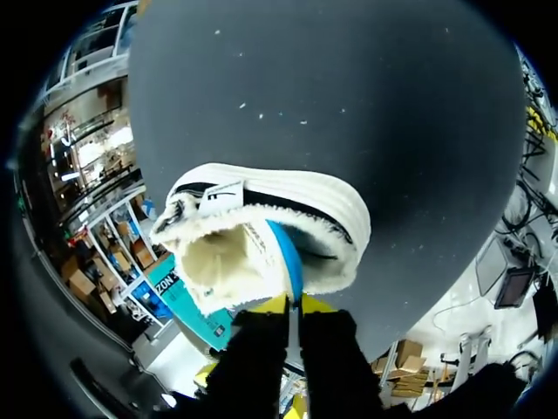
- pixel [207, 85] vs the blue insole at [286, 254] farther: Pixel [207, 85].
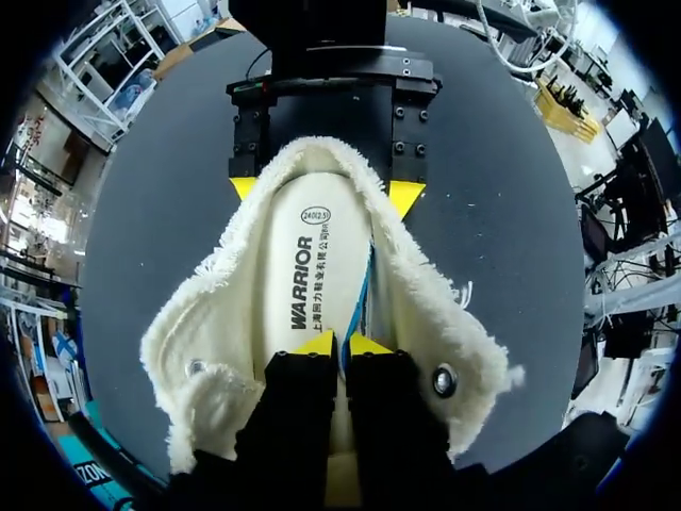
- pixel [515, 260] vs pixel [256, 254] farther: Pixel [515, 260].
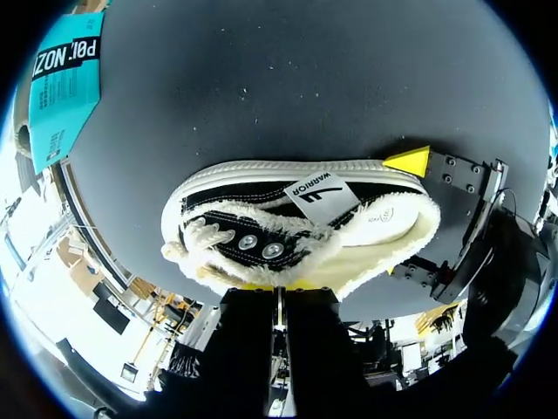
- pixel [258, 213] vs pixel [205, 171] farther: Pixel [205, 171].
